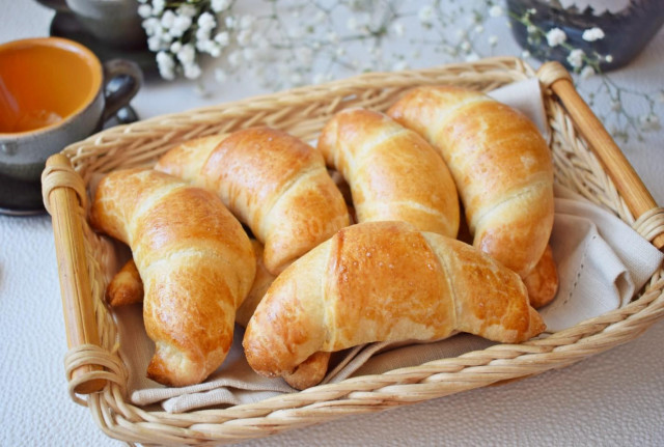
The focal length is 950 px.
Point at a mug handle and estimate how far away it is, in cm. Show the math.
Pixel: (119, 85)
Endpoints: (105, 121), (128, 60)
Apparent size = √((128 − 105)² + (121 − 60)²) = 65 px
True size ≈ 4.0 cm
Depth = focal length × true size / apparent size = 950 × 4.0 / 65 = 58.5 cm
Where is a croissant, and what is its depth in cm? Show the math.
Pixel: (384, 297)
Endpoints: (251, 317), (521, 280)
Apparent size = √((521 − 251)² + (317 − 280)²) = 273 px
True size ≈ 12.6 cm
Depth = focal length × true size / apparent size = 950 × 12.6 / 273 = 43.8 cm
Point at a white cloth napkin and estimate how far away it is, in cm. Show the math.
Pixel: (581, 296)
Endpoints: (133, 399), (635, 233)
Apparent size = √((635 − 133)² + (399 − 233)²) = 529 px
True size ≈ 26.8 cm
Depth = focal length × true size / apparent size = 950 × 26.8 / 529 = 48.1 cm
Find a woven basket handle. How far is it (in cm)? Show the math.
Pixel: (73, 263)
Endpoints: (58, 154), (89, 392)
Apparent size = √((89 − 58)² + (392 − 154)²) = 240 px
True size ≈ 11.9 cm
Depth = focal length × true size / apparent size = 950 × 11.9 / 240 = 47.1 cm
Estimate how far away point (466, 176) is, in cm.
50.1
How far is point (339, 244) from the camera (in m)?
0.440
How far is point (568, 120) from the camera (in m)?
0.541
